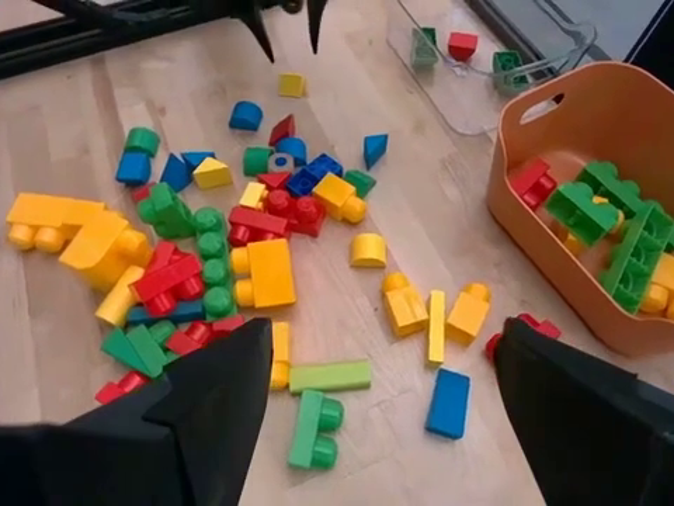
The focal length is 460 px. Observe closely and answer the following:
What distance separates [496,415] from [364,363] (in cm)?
13.1

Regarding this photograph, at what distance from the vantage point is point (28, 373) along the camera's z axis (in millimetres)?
447

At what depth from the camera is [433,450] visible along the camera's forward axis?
1.326ft

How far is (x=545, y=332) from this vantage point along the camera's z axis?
16.50 inches

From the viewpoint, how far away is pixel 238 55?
656mm

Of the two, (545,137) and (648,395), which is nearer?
(648,395)

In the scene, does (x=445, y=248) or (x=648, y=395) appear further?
(x=445, y=248)

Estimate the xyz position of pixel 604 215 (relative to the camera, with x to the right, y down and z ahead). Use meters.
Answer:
(0.271, -0.038, 0.452)

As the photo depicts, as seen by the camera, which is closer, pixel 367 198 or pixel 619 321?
pixel 619 321

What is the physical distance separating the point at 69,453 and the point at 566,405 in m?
0.073

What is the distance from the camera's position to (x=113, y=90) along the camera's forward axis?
629mm

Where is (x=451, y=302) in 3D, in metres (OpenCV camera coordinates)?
(0.119, 0.052, 0.468)

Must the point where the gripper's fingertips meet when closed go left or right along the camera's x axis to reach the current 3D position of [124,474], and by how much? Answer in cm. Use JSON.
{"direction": "left", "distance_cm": 3.4}

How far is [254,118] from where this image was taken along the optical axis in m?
0.577

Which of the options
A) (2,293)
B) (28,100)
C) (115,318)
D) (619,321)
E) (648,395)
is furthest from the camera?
(28,100)

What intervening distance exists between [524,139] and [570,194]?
3.11 inches

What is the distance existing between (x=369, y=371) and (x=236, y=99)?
1.320 feet

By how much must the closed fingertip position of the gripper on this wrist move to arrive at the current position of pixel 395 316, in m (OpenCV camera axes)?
(0.043, 0.042, 0.325)

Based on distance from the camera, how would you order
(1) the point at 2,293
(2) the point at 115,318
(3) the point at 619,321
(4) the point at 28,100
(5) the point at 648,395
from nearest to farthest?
(5) the point at 648,395
(3) the point at 619,321
(2) the point at 115,318
(1) the point at 2,293
(4) the point at 28,100

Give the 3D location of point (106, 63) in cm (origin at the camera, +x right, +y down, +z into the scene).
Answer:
(-33.2, -27.2, 65.6)

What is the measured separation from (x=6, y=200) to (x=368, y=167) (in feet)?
1.430

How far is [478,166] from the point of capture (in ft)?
1.805

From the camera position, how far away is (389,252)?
1.634ft

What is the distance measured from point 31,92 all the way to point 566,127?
2.294 ft

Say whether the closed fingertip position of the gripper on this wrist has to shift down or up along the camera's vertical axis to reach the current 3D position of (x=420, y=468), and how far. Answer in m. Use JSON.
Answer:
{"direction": "down", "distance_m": 0.171}

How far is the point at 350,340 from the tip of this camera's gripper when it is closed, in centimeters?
35.1

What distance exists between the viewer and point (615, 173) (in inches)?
19.94
